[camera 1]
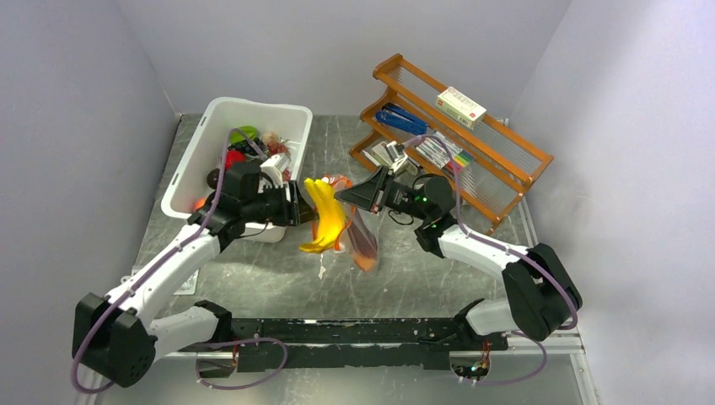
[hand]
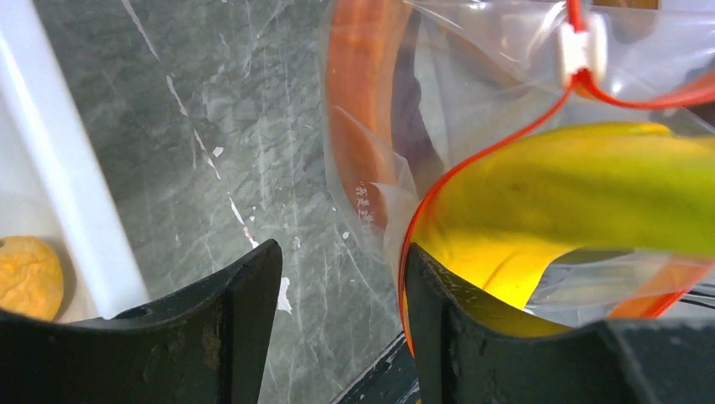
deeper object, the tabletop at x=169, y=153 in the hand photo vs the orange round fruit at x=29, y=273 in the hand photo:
tabletop
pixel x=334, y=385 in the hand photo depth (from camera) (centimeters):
35.1
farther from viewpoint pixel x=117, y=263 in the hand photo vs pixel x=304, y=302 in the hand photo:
pixel x=304, y=302 in the hand photo
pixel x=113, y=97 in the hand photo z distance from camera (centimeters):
24.5
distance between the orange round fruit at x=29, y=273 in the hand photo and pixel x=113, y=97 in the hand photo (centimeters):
12.5
